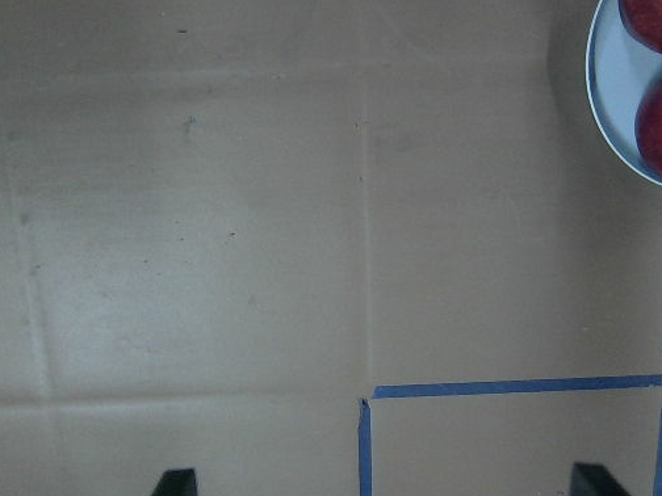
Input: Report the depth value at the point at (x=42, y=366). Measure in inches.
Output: 18.0
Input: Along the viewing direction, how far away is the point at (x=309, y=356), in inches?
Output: 18.1
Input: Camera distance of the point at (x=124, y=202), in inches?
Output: 17.1
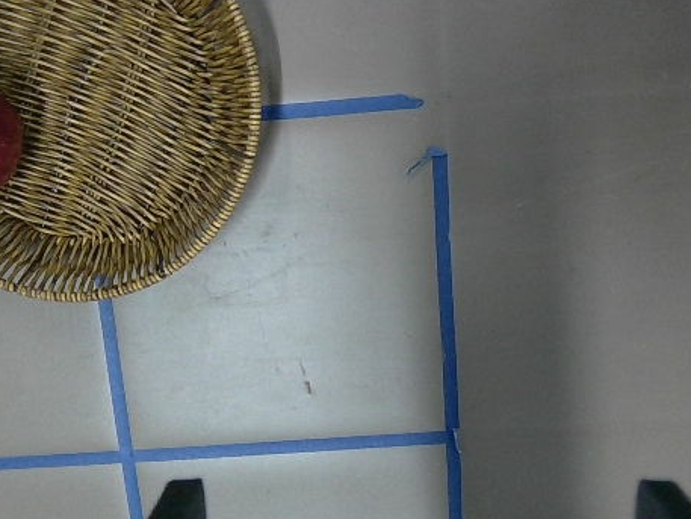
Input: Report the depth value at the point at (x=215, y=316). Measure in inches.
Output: 19.0
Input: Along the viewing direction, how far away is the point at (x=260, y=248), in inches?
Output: 18.6
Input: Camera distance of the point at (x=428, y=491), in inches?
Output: 19.7
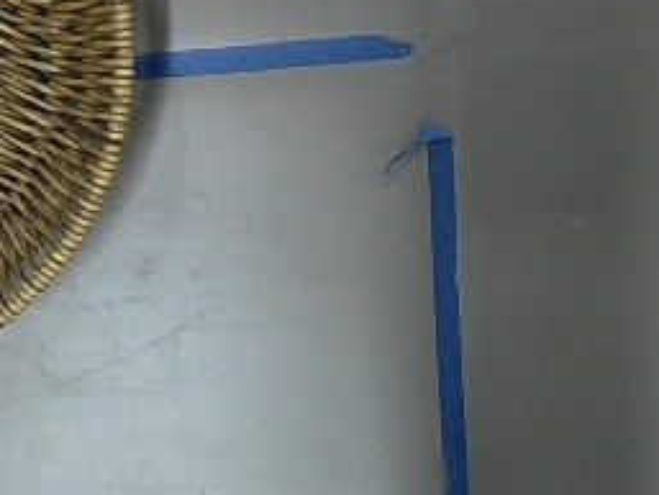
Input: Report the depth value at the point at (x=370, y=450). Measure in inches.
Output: 18.7
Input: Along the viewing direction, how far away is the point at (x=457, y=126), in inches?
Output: 18.1
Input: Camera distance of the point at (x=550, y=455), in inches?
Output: 18.8
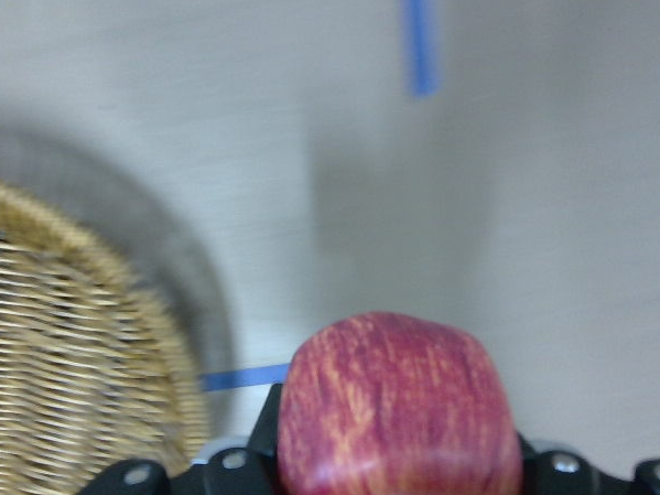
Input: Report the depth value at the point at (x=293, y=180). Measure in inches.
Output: 8.4
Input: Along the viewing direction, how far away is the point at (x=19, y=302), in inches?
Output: 8.8
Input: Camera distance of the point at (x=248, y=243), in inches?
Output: 8.7
